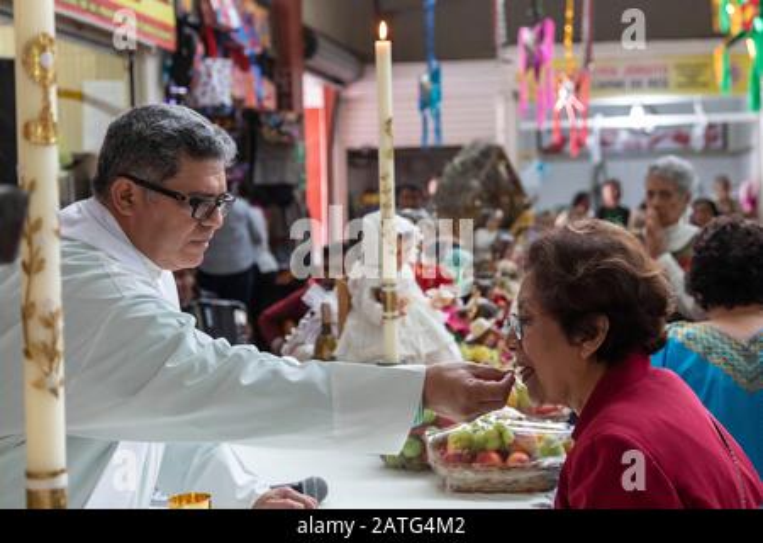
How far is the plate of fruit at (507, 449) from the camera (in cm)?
226.2
